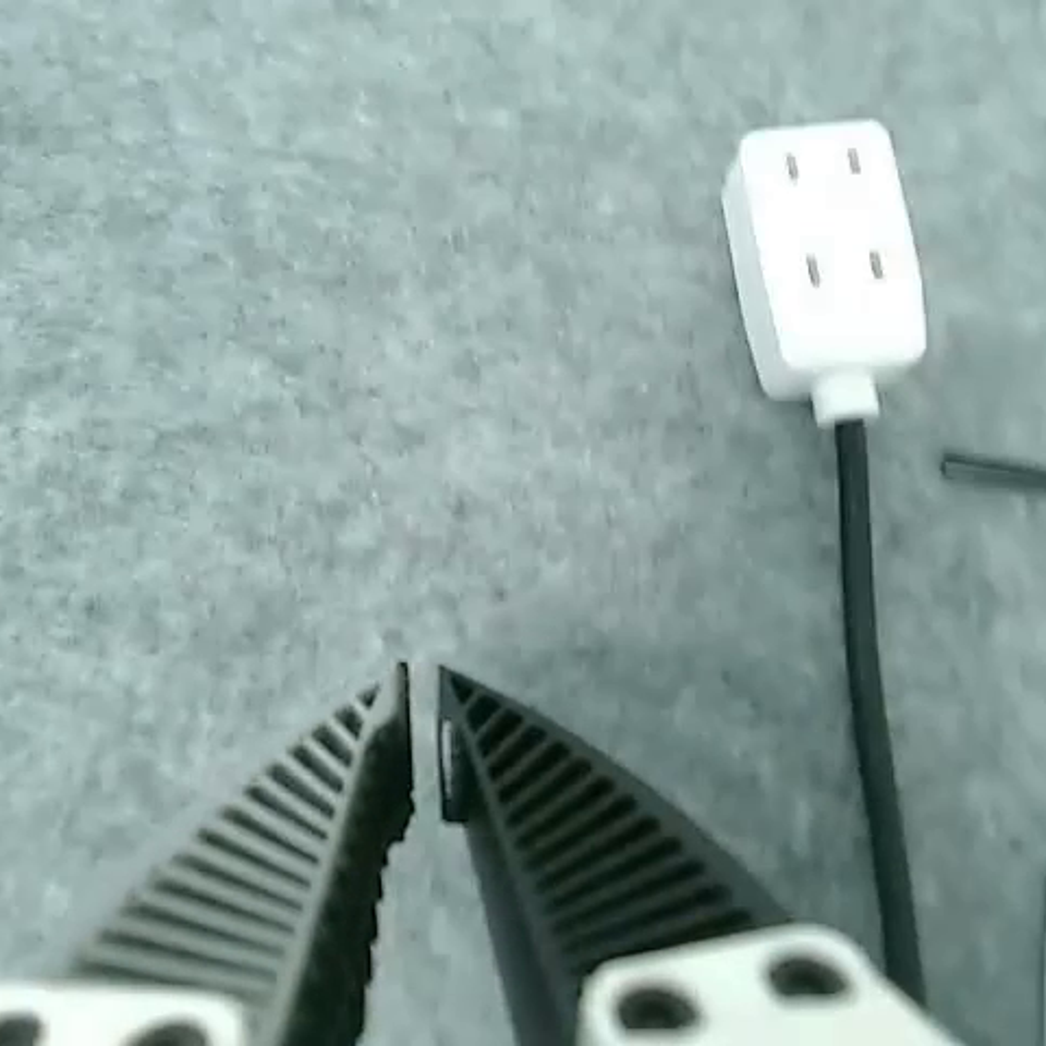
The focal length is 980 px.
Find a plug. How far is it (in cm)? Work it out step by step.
Location: (829, 277)
Edge pixels: (798, 127), (857, 420)
Size in the image = sqrt((857 - 798)^2 + (420 - 127)^2) = 299 px
Real size ≈ 4.7 cm
Distance = focal length * real size / size in the image = 980 * 4.7 / 299 = 15.4 cm
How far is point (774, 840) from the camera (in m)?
0.151
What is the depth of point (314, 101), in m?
0.172
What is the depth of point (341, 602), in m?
0.155
